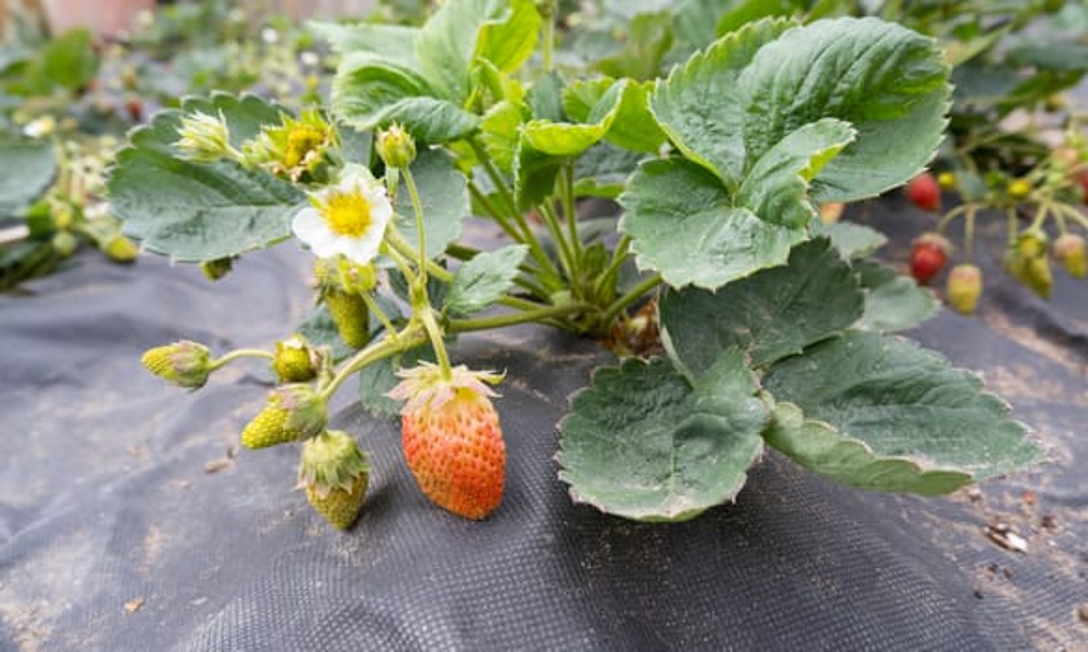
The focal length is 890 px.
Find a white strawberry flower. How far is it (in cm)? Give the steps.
Pixel: (345, 218)
Opposite edges: (302, 241), (386, 194)
Apparent span = √((386 − 302)² + (241 − 194)²) = 96 px
Physical span ≈ 2.3 cm
Distance from the camera = focal length × physical span / apparent span = 890 × 2.3 / 96 = 21.3 cm
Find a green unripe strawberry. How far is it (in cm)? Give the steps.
Pixel: (334, 477)
Opposite edges: (326, 433), (343, 528)
Apparent span = √((343 − 326)² + (528 − 433)²) = 97 px
Physical span ≈ 2.6 cm
Distance from the camera = focal length × physical span / apparent span = 890 × 2.6 / 97 = 23.9 cm
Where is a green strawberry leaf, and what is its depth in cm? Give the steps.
Pixel: (803, 94)
Opposite edges: (651, 101), (945, 101)
Apparent span = 945 − 651 = 294 px
Physical span ≈ 8.2 cm
Distance from the camera = focal length × physical span / apparent span = 890 × 8.2 / 294 = 24.8 cm
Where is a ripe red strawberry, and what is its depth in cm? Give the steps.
Pixel: (453, 438)
Opposite edges: (427, 364), (479, 518)
Apparent span = √((479 − 427)² + (518 − 364)²) = 163 px
Physical span ≈ 4.3 cm
Distance from the camera = focal length × physical span / apparent span = 890 × 4.3 / 163 = 23.5 cm
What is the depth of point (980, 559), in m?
0.279
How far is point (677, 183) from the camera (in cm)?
25.5
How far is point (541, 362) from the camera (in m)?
0.320
